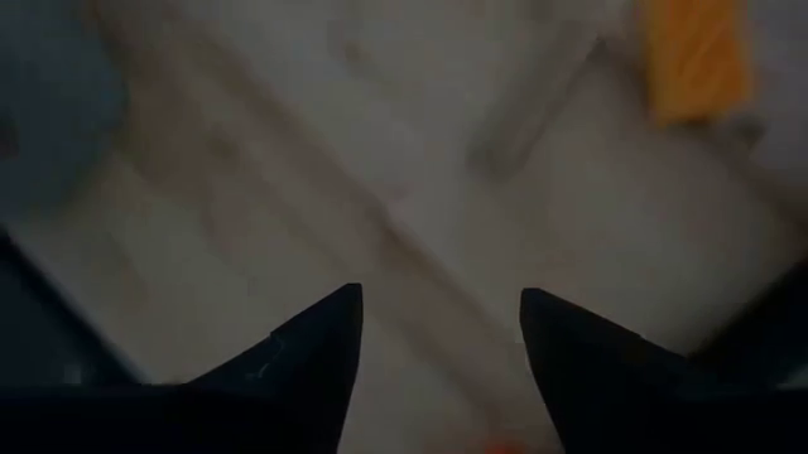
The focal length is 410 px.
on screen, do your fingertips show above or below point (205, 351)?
The fingertips appear above point (205, 351) in the image.
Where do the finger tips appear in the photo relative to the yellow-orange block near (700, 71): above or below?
In the photo, the finger tips are below the yellow-orange block near (700, 71).
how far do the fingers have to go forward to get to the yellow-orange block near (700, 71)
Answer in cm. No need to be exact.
I'd say 10 centimeters.
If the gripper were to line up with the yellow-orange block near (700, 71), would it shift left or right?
My answer: right.
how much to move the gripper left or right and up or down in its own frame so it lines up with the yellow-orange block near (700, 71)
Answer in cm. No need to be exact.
Move the gripper 12 centimeters right and 6 centimeters up.
